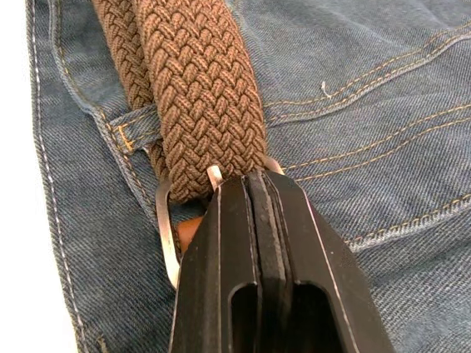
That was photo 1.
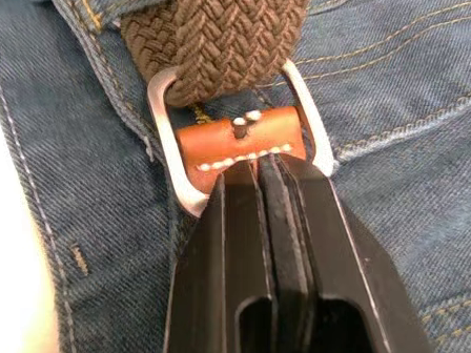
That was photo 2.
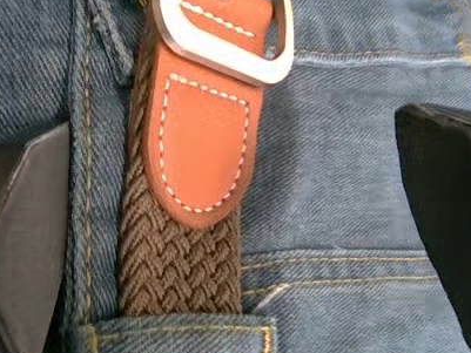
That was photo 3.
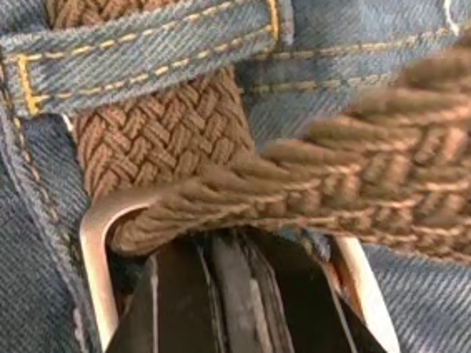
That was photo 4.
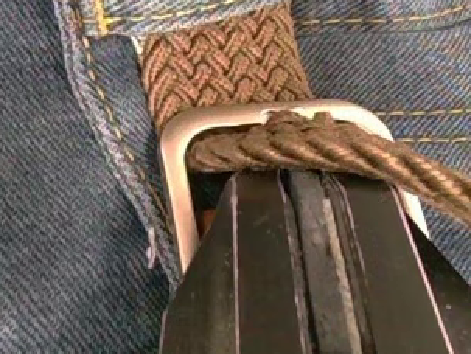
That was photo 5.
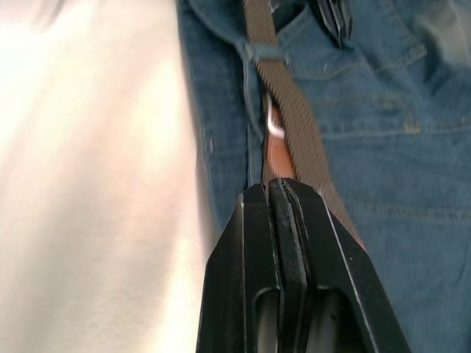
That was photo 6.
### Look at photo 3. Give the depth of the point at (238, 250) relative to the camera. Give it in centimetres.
10.5

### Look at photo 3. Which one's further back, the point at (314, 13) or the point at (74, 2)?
point at (314, 13)

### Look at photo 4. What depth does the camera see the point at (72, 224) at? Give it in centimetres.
10.3

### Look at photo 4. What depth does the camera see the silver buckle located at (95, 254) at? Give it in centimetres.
9.2

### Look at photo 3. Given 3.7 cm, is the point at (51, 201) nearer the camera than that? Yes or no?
No.

